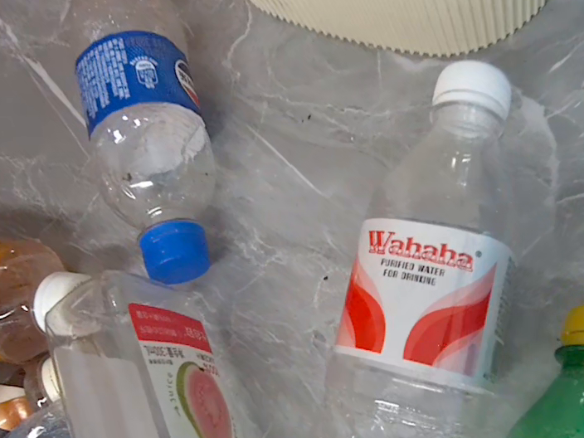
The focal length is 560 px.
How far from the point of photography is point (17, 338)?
295mm

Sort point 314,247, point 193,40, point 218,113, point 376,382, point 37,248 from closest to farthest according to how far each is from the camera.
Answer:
point 376,382 < point 314,247 < point 37,248 < point 218,113 < point 193,40

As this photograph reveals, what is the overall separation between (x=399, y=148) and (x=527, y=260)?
0.083 meters

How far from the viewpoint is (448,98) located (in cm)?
22.6

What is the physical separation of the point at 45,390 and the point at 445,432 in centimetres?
20.1

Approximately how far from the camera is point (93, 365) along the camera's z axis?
0.781 feet

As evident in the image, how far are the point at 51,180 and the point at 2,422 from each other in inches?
5.83

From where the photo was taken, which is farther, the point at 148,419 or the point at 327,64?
the point at 327,64

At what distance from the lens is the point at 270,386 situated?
269mm

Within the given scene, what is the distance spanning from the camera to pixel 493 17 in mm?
254

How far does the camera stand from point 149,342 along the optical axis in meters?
0.242

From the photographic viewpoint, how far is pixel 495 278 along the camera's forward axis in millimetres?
187

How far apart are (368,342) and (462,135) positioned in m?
0.087

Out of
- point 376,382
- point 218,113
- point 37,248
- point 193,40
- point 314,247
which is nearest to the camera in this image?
point 376,382

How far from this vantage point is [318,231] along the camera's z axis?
28.5 cm

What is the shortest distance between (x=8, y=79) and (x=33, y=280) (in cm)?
18.5

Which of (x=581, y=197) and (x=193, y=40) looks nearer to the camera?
(x=581, y=197)

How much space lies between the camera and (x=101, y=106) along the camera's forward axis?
0.969 feet

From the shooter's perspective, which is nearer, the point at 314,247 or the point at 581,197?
the point at 581,197

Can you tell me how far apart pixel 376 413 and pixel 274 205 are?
0.459ft

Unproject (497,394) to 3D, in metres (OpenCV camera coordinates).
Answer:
(0.088, 0.070, 0.221)

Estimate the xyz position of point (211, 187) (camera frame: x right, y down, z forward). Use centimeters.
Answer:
(-3.9, -1.3, 30.3)

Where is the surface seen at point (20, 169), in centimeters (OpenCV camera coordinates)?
(-16.8, -2.6, 39.6)
